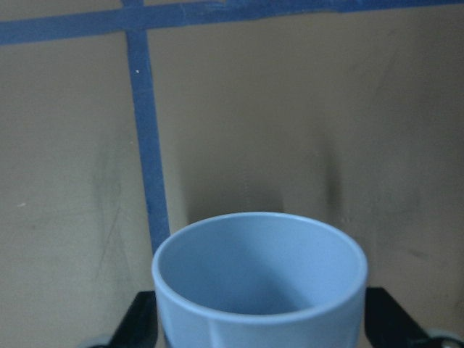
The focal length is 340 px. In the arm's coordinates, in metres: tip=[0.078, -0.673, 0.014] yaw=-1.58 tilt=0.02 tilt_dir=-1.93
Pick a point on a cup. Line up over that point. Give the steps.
Cup: pixel (245, 279)
Where the gripper would land: (257, 291)
Error right in the picture ≈ -0.006 m
Error up in the picture ≈ 0.007 m
Picture right, in the arm's axes = (cos(yaw), sin(yaw)) = (cos(-1.58), sin(-1.58)) = (-0.009, -1.000)
Picture up, in the arm's axes = (-sin(yaw), cos(yaw)) = (1.000, -0.009)
Move = error right × picture right + error up × picture up = -0.006 × (-0.009, -1.000) + 0.007 × (1.000, -0.009) = (0.007, 0.006) m
New position = tip + move = (0.078, -0.673) + (0.007, 0.006) = (0.085, -0.667) m
Distance to move = √(0.007² + 0.006²) = 0.009 m
Lined up already (within 0.02 m)? 0.009 < 0.02, so yes
